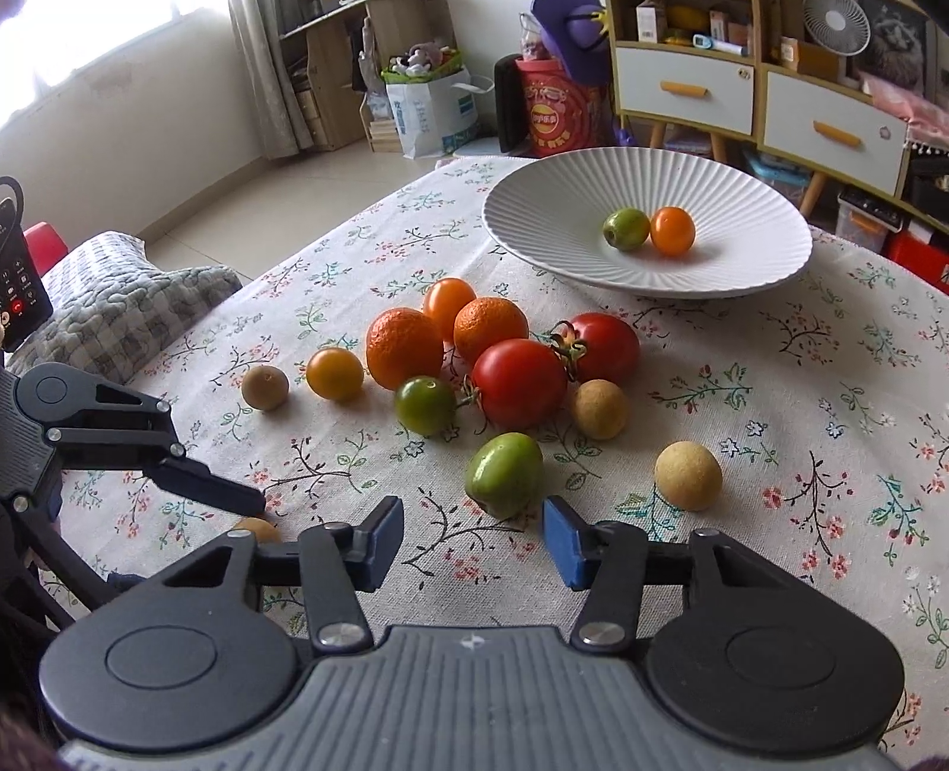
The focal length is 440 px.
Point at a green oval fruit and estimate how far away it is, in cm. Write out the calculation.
Pixel: (505, 474)
Edges: (480, 505), (538, 446)
Apparent size = √((538 - 480)² + (505 - 446)²) = 83 px
Real size ≈ 3.1 cm
Depth = focal length · real size / apparent size = 440 · 3.1 / 83 = 16.4 cm
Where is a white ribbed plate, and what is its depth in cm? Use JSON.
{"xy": [534, 225], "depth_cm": 26.1}
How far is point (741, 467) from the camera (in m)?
0.16
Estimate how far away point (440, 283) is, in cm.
23.5
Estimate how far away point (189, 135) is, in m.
1.51
